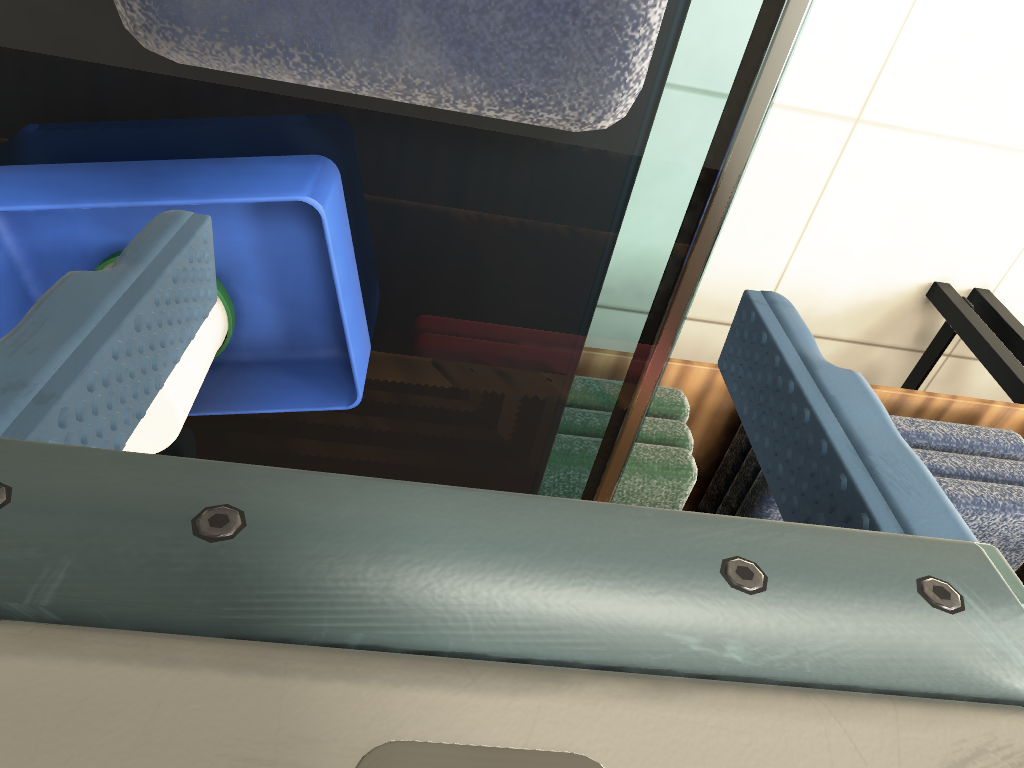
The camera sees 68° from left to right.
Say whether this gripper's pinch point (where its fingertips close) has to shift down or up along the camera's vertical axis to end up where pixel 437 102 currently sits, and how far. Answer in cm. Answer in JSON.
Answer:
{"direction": "up", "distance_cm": 10.9}

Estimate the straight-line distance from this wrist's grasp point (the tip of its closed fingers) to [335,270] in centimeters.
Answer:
25.0

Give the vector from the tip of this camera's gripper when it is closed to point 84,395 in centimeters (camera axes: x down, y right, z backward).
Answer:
(2.1, -5.3, 5.6)

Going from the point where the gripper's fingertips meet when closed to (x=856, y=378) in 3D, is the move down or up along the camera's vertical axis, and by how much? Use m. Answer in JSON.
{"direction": "down", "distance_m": 0.018}

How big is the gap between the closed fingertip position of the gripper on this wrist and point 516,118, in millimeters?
218

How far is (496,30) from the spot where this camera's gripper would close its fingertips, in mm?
201

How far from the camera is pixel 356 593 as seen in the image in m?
0.066

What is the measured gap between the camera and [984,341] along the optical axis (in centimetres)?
137.9

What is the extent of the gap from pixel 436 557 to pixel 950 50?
58.69 inches

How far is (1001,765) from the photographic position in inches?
2.39

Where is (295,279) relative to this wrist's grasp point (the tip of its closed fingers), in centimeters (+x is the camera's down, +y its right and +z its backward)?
(-4.4, -12.4, -29.4)

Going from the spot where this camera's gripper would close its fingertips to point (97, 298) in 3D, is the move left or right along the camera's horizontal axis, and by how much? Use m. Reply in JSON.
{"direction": "left", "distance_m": 0.058}

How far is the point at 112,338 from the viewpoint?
0.371 ft

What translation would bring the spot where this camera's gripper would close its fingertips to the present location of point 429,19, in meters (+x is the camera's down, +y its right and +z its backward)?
(-0.132, -0.028, -0.151)

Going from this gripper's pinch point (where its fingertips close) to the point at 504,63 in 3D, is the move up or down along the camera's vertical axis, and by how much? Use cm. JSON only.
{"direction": "up", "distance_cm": 11.9}

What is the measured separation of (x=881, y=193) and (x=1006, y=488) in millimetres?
605

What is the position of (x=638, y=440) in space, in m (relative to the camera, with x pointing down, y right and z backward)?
(0.076, 0.170, -1.015)

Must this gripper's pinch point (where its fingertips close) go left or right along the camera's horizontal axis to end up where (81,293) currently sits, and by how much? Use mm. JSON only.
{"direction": "left", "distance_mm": 61}

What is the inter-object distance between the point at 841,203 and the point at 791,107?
0.228m

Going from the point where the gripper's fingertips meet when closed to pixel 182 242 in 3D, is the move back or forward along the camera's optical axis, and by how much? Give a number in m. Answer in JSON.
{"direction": "back", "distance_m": 0.023}
